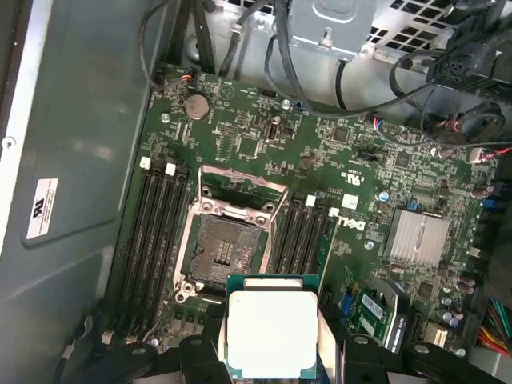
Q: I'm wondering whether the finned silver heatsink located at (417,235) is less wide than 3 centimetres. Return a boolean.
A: false
